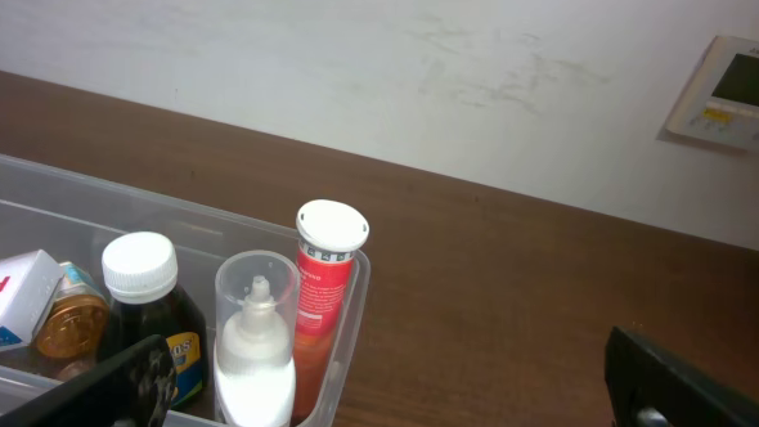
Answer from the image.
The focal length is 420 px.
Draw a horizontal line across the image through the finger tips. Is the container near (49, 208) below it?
No.

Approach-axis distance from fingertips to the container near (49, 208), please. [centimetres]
Still 17.1 cm.

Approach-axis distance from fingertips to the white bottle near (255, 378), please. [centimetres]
Still 5.1 cm.

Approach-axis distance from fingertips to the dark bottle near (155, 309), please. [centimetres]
Still 8.8 cm.

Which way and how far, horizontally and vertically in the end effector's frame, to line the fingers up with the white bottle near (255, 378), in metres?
The gripper should go 0.047 m to the left and 0.061 m down.

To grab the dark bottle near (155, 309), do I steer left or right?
That's left.

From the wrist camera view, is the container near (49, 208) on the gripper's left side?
Yes

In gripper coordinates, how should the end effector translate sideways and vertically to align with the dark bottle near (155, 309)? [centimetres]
To center the dark bottle near (155, 309) on the tool axis, the gripper moves 10.5 cm to the left and 5.7 cm down.

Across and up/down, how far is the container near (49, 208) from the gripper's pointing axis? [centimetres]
The alignment correction needed for the container near (49, 208) in the gripper's own frame is 21.3 cm to the left and 4.3 cm down.

